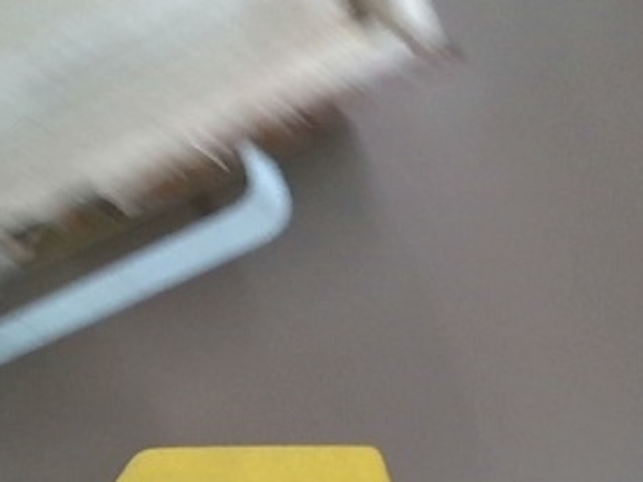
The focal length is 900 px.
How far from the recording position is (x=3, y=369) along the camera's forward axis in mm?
515

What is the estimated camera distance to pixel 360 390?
21.23 inches

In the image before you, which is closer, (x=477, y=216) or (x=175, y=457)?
(x=175, y=457)

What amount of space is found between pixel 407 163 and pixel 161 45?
0.189 m

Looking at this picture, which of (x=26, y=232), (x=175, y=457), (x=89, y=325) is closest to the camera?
(x=175, y=457)

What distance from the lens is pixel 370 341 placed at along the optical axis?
53.8cm

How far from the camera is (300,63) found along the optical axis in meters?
0.378

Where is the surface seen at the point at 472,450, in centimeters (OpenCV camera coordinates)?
(9.3, 13.0, 54.9)

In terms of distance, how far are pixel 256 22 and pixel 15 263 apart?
147 millimetres

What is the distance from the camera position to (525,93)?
1.773 feet

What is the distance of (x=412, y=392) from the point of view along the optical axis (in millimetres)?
543

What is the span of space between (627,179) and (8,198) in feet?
1.184

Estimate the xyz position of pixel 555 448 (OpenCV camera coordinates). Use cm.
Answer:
(14.7, 13.0, 55.5)

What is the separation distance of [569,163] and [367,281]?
14.1 centimetres

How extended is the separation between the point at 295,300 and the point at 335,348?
0.038 metres

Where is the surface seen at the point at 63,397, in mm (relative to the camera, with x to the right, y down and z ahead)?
(-151, 92, 520)

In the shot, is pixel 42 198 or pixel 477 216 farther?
pixel 477 216

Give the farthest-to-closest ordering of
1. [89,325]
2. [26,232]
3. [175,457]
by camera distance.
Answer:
[89,325] → [26,232] → [175,457]

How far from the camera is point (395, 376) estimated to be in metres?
0.541

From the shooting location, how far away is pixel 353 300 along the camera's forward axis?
21.10 inches

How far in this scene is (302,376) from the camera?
0.535 m

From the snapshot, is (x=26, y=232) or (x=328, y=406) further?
(x=328, y=406)

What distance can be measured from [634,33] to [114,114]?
0.323 metres
